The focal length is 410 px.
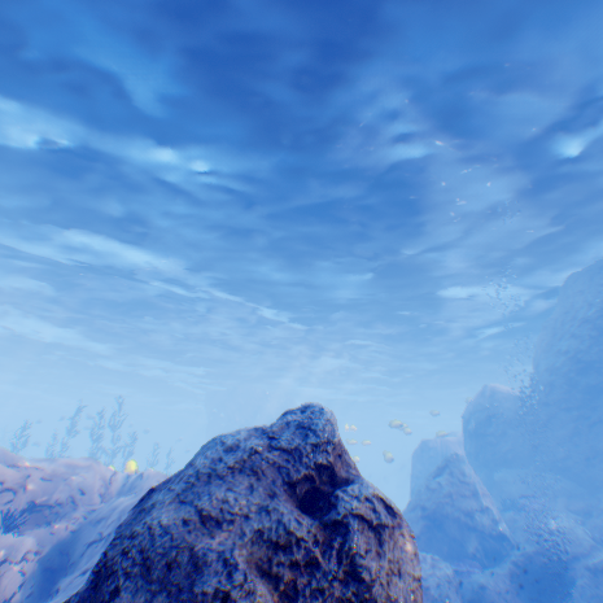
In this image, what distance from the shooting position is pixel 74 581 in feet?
25.0

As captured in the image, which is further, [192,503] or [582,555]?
[582,555]

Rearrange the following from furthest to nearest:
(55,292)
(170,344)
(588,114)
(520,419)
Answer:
(170,344)
(55,292)
(520,419)
(588,114)

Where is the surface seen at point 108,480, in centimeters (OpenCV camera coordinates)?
(-475, 438, 1104)

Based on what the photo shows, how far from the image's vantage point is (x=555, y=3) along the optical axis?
7403 millimetres

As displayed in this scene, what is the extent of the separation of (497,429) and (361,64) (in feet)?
53.6

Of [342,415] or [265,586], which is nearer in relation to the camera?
[265,586]

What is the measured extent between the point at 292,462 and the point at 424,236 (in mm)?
13887

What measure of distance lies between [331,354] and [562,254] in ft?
64.4

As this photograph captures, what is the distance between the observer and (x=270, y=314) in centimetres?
2526

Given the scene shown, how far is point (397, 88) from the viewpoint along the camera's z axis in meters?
9.60

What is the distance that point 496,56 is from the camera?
857 centimetres

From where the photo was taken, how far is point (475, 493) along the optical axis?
14.2m

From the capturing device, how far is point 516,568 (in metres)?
12.4

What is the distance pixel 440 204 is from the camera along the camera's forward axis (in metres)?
13.8

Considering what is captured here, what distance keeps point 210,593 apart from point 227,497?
60cm

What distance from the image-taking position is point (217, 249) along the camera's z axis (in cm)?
1804

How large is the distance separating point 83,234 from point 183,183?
6.39 m

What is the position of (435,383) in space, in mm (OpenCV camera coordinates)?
(13197, 7907, 40691)

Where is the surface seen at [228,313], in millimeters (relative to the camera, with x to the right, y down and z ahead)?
(-4313, 612, 25519)

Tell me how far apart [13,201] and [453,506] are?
18.8 meters

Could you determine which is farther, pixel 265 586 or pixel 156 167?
pixel 156 167

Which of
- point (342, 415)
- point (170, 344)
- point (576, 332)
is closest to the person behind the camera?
point (576, 332)
